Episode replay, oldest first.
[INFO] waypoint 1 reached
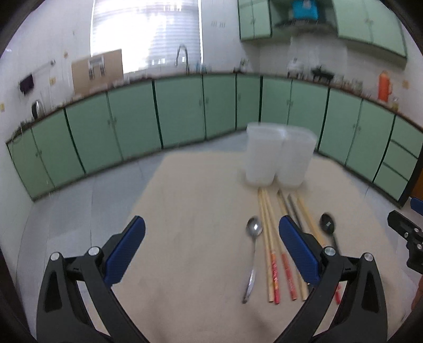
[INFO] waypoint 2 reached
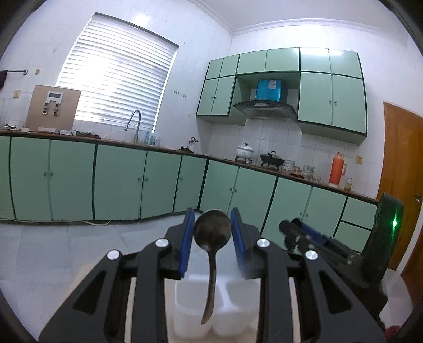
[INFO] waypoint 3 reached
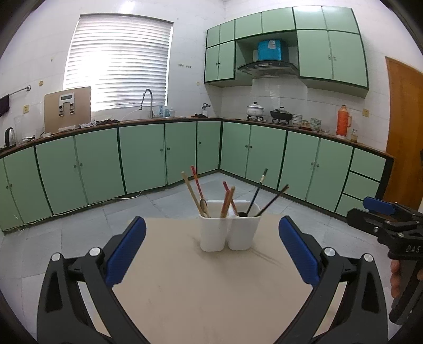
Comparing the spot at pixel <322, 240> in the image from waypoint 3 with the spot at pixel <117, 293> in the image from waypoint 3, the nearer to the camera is the spot at pixel <117, 293> in the image from waypoint 3.
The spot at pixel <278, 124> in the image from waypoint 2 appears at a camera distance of 205 cm.
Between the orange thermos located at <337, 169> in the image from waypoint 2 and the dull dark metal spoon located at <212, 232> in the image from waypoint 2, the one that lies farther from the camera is the orange thermos.
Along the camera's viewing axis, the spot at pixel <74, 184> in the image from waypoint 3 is 109 cm out.
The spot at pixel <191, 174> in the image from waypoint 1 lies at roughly 39 cm from the camera.
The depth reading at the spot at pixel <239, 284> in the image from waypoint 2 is 24 cm.
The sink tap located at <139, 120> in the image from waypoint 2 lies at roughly 167 cm from the camera.
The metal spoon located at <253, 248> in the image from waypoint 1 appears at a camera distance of 22 cm.
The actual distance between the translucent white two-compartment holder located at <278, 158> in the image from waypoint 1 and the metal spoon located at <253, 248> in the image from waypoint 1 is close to 18 cm.
